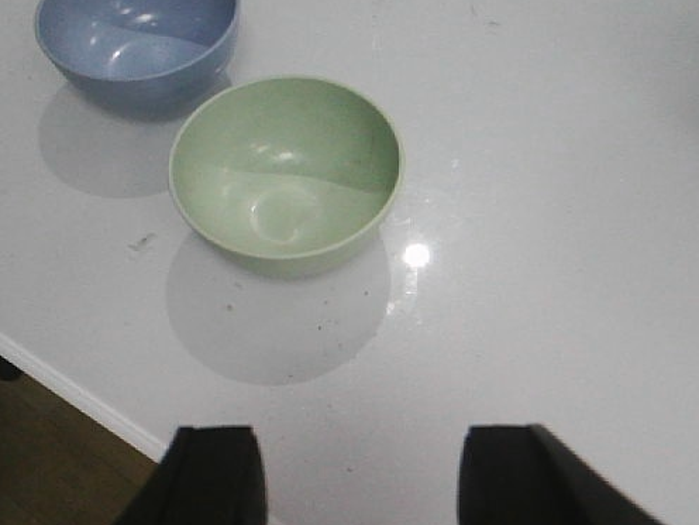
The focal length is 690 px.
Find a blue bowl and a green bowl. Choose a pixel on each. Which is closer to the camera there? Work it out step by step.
Blue bowl: at (141, 38), depth: about 53.1 cm
Green bowl: at (285, 165), depth: about 45.3 cm
Depths: 45.3 < 53.1
Closer to the camera: green bowl
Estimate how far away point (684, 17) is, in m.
0.541
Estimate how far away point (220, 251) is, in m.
0.380
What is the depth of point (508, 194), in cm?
45.8
